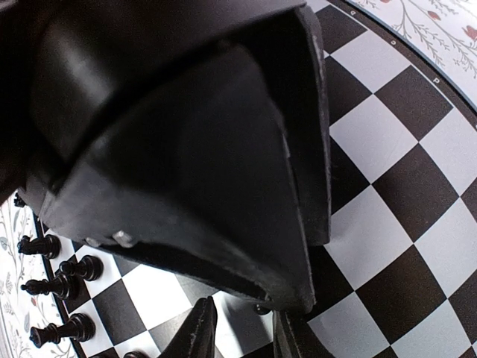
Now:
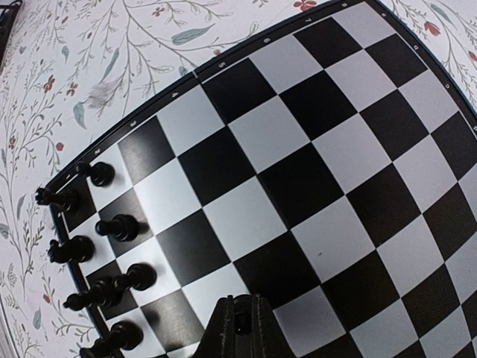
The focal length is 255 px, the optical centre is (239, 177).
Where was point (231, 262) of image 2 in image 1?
hidden
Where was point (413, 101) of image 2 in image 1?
[349, 63]
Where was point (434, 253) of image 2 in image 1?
[396, 231]
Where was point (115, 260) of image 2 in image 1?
[74, 254]
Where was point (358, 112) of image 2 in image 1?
hidden
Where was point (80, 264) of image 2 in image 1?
[51, 261]
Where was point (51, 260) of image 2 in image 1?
[19, 250]
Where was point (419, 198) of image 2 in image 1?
[365, 165]
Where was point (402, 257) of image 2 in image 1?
[350, 238]
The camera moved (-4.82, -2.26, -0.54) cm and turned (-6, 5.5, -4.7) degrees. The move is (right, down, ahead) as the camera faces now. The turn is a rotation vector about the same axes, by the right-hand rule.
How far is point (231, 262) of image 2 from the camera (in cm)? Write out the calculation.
Same point in image 1: hidden, so can't triangulate
Depth ~ 12.1 cm
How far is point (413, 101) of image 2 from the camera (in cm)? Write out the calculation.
Same point in image 1: (349, 63)
Lens distortion: too large to triangulate
Depth ~ 11.7 cm
